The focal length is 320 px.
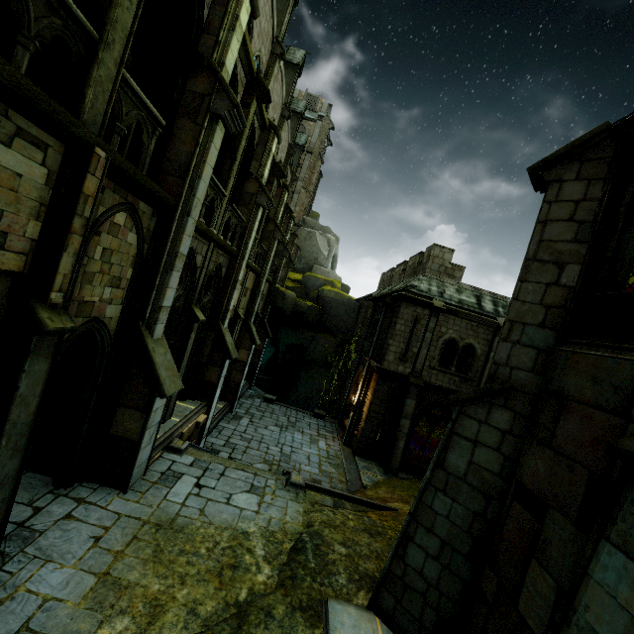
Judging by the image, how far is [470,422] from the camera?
5.39m

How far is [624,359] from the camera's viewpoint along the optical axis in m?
3.74

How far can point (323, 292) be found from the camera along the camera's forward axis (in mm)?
31406

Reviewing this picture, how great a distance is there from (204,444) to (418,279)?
14.1 metres

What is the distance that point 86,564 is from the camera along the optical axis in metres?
5.40

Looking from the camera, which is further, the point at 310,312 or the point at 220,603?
the point at 310,312

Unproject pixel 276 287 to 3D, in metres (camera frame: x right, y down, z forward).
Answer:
(-3.17, -2.31, 25.03)

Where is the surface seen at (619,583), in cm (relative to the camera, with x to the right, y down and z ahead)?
(266, 235, 279)

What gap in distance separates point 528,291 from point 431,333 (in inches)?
504

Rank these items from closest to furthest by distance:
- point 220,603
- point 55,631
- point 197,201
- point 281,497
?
point 55,631
point 220,603
point 197,201
point 281,497

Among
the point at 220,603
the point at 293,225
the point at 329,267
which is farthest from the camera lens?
the point at 329,267

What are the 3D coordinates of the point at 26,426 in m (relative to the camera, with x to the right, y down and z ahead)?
(-4.37, 1.65, 4.77)

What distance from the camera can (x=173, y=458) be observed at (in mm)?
9242

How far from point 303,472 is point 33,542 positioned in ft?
35.9

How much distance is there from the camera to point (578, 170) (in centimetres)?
515

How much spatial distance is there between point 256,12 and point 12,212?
781 centimetres

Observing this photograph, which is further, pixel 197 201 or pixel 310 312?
pixel 310 312

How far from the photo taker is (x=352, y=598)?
6102 mm

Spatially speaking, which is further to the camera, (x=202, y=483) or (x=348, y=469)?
(x=348, y=469)

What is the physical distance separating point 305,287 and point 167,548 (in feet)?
92.0

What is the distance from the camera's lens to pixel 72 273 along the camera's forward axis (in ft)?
16.0

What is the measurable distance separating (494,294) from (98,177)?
65.5 ft

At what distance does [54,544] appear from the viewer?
5.57 m
